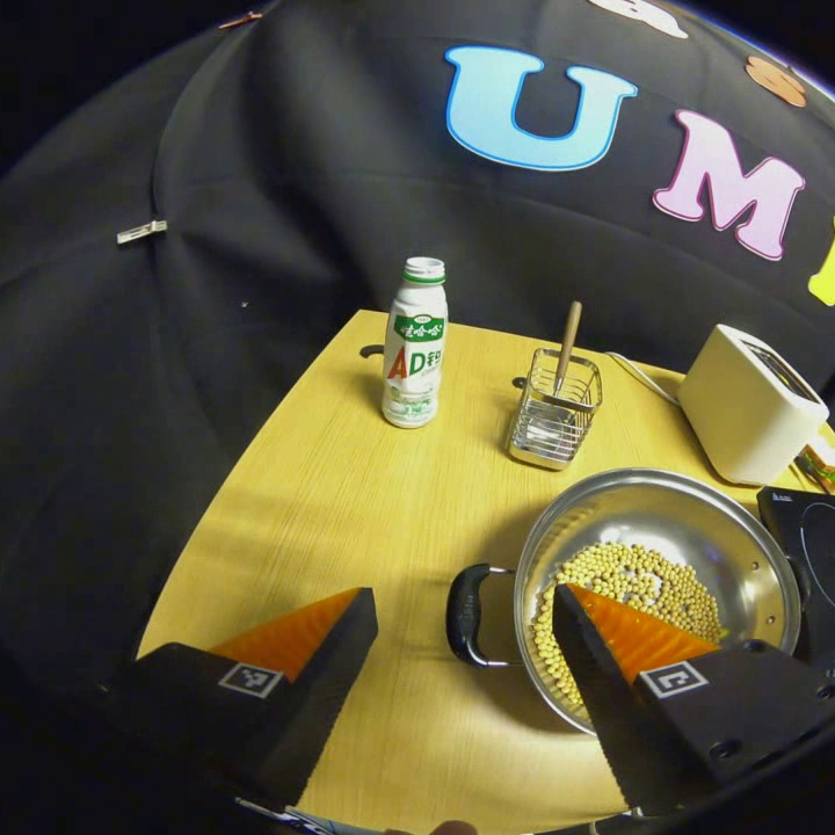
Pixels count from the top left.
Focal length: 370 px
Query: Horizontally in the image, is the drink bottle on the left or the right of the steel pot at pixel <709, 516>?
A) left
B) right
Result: A
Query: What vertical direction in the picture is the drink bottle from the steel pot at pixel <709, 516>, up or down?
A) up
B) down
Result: A
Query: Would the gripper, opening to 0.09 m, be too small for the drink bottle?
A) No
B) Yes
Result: A
